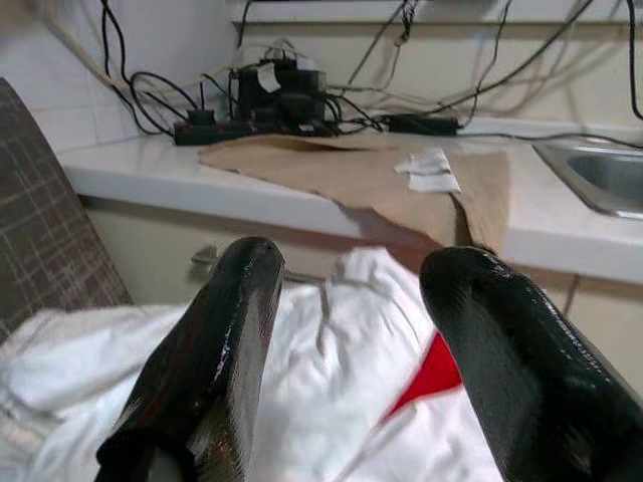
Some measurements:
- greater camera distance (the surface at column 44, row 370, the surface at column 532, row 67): the surface at column 532, row 67
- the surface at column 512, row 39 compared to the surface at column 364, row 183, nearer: the surface at column 364, row 183
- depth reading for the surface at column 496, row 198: 382 millimeters
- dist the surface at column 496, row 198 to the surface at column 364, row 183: 129 millimeters
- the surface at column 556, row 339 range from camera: 62 millimeters
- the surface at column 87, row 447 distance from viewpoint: 224 millimeters
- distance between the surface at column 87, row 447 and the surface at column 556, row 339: 253 millimeters
